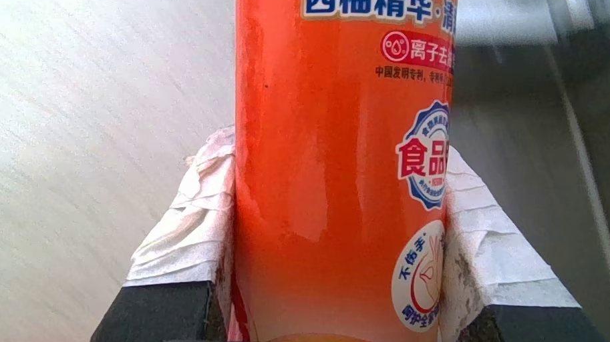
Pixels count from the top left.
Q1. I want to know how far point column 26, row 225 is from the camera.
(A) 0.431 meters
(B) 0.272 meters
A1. B

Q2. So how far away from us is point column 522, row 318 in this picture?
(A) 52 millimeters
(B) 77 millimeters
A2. B

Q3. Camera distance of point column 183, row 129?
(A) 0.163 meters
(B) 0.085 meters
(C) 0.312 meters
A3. C

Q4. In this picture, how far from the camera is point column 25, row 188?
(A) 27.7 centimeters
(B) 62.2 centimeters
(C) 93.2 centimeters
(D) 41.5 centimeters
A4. A

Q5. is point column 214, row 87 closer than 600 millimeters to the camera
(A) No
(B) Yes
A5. B

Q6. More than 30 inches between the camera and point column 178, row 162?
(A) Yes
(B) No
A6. B

